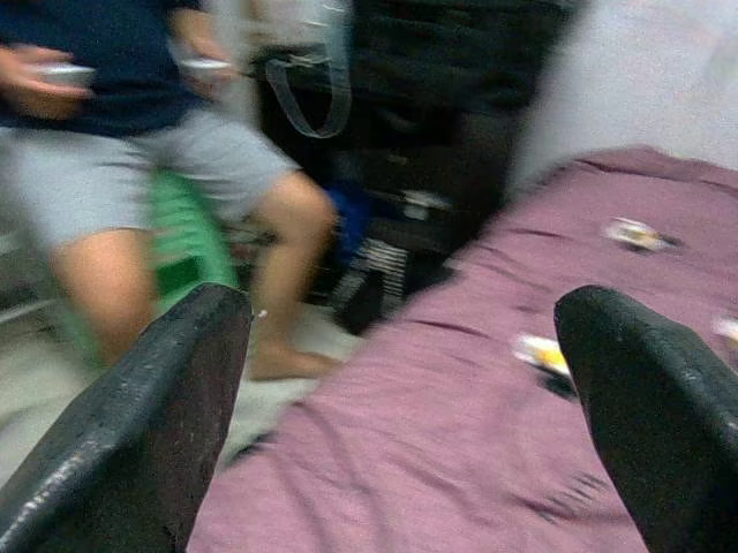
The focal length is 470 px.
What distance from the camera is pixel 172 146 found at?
91.1cm

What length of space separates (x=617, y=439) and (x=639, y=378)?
0.046 feet

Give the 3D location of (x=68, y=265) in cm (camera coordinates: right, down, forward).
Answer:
(-45.9, -0.9, 71.4)

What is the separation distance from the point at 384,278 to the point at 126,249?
0.604m

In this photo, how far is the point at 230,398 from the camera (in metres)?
0.090

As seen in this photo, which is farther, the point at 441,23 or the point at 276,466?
the point at 441,23

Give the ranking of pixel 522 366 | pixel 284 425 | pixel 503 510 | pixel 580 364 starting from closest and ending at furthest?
1. pixel 580 364
2. pixel 503 510
3. pixel 284 425
4. pixel 522 366

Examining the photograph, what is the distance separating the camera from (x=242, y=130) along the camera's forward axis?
0.964 metres

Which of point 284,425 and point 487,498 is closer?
point 487,498

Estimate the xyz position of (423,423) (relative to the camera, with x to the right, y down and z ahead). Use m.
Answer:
(0.062, 0.176, 0.543)

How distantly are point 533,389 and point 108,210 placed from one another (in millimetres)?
694

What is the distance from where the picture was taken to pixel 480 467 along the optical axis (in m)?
0.486

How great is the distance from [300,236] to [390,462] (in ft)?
1.915

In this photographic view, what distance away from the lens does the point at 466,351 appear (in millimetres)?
660

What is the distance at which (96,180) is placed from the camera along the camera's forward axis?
30.25 inches

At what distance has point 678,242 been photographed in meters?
0.926

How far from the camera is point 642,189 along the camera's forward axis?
102.8cm

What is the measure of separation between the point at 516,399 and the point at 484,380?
0.150ft

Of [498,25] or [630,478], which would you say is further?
[498,25]

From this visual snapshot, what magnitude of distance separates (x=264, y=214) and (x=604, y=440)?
3.044 feet

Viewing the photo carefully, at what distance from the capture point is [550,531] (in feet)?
1.419

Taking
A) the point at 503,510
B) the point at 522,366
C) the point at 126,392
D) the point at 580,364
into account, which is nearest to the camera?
the point at 126,392

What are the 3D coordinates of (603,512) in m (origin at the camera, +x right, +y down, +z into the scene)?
(0.222, 0.229, 0.446)
